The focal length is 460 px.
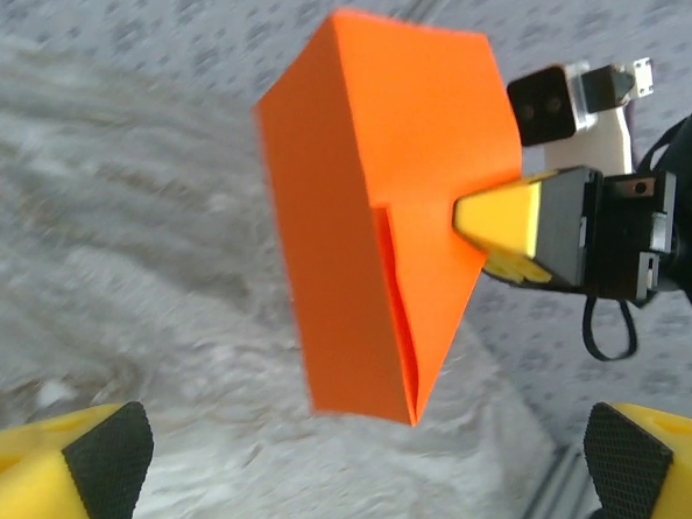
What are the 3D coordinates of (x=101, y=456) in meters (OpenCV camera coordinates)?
(-0.042, 0.034, 0.080)

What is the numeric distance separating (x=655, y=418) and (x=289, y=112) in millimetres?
212

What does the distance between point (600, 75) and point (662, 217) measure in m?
0.082

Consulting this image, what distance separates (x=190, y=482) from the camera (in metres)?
0.324

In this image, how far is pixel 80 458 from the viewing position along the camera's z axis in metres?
0.074

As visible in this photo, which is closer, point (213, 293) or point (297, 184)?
point (297, 184)

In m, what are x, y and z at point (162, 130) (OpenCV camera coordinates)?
(-0.224, -0.158, 0.563)

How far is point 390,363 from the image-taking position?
200 mm

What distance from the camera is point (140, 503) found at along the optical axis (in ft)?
0.974

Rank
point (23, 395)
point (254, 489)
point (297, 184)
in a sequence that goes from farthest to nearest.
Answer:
point (254, 489)
point (23, 395)
point (297, 184)

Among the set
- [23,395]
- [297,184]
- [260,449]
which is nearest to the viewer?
[297,184]

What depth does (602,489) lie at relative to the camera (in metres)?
0.086

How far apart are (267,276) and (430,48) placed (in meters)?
0.337

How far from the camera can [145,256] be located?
0.425m

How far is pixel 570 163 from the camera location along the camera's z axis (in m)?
0.268

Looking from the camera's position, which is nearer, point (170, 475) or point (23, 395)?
point (23, 395)

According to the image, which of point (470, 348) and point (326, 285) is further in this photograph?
point (470, 348)

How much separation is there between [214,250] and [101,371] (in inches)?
7.20

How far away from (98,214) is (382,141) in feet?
1.064

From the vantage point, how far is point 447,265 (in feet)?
0.688

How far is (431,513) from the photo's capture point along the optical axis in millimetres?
441

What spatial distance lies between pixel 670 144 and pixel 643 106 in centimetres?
42.9

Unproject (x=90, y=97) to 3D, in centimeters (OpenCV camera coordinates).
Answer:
(-28.8, -18.2, 51.8)
